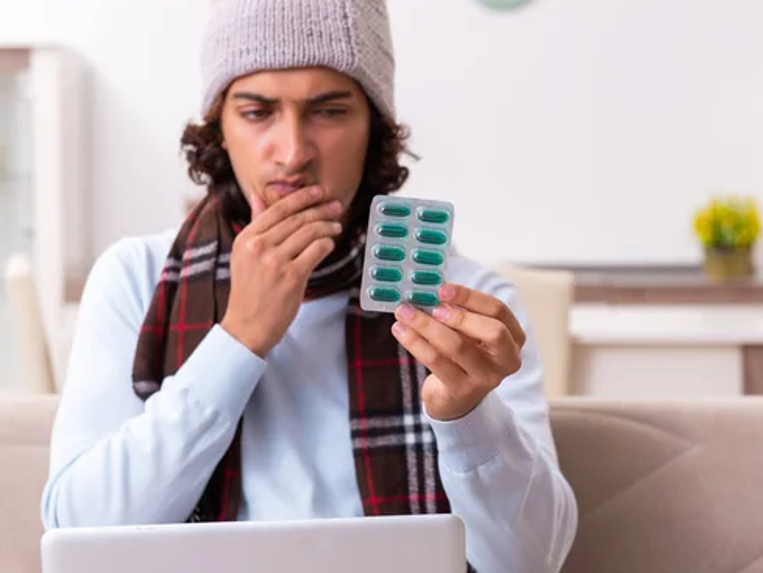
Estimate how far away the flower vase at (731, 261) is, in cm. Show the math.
Edge pixels: (704, 263), (753, 263)
Actual size ~ 16.9 cm
Apparent size = 753 - 704 = 49 px
Focal length ~ 1270 px
Depth = focal length * actual size / apparent size = 1270 * 16.9 / 49 = 438.0 cm
